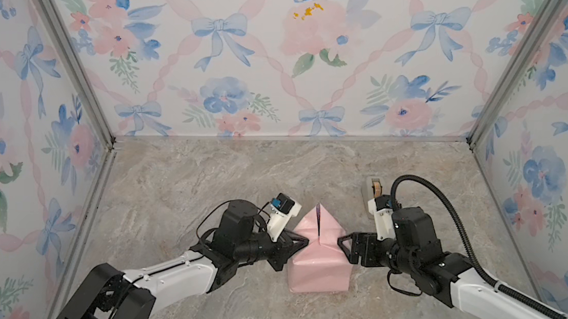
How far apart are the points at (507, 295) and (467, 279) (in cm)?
6.0
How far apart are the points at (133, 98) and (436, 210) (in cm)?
95.0
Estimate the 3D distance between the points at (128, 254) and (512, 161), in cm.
109.8
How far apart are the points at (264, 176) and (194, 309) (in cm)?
43.9
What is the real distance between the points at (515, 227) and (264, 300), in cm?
75.2
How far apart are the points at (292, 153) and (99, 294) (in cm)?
82.8
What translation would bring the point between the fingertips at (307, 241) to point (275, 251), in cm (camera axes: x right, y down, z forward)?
-7.2, 0.6, -7.5
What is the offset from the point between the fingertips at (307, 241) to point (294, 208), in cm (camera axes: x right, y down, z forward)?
-3.3, -8.1, -7.6
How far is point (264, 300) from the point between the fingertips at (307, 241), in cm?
18.6
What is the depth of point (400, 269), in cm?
72.9
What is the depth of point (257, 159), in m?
1.203
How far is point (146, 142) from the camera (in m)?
1.241
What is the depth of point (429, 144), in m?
1.250
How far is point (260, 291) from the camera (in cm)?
92.2
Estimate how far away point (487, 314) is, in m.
0.557
